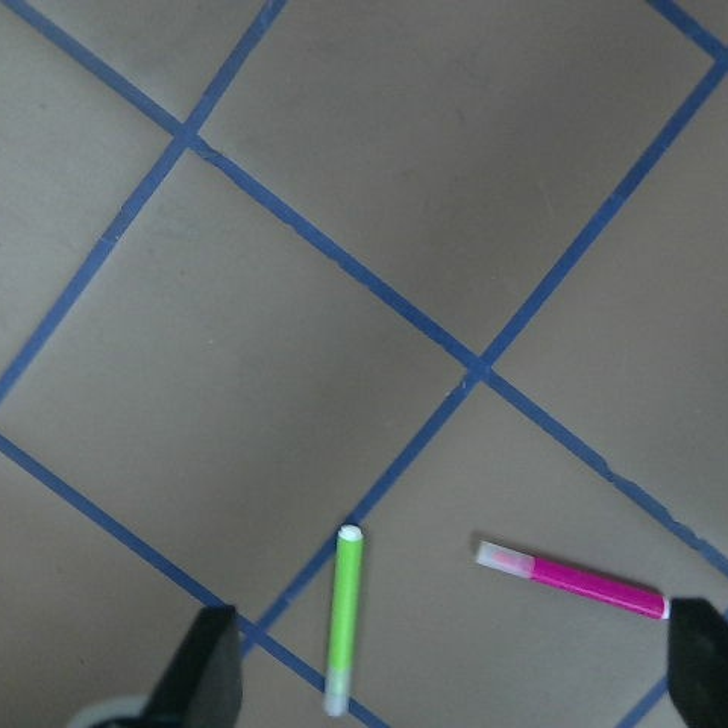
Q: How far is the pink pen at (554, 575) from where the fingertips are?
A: 32.8 cm from the fingertips.
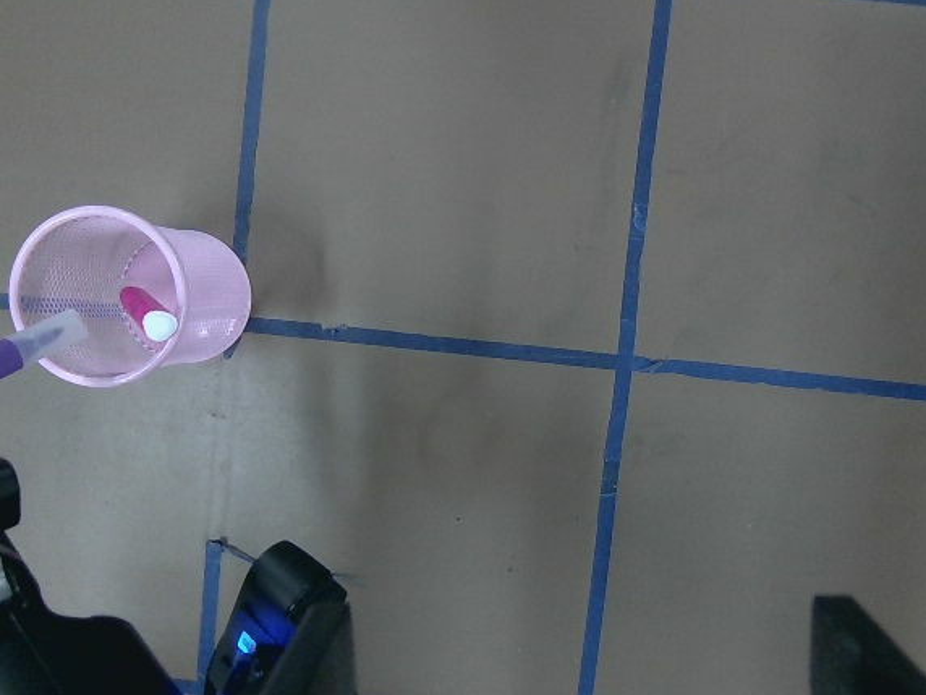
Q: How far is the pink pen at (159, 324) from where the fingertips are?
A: 27.8 cm from the fingertips.
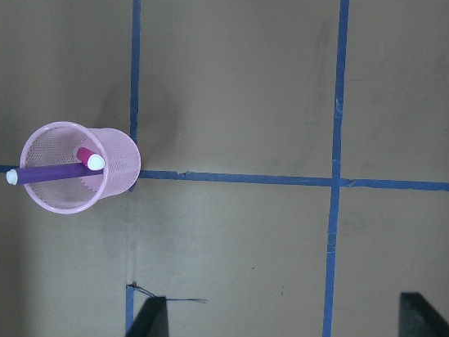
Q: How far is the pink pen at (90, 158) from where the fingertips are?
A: 25.2 cm from the fingertips.
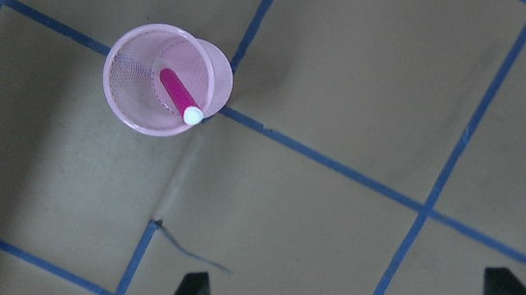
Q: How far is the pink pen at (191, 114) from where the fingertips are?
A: 21.9 cm from the fingertips.
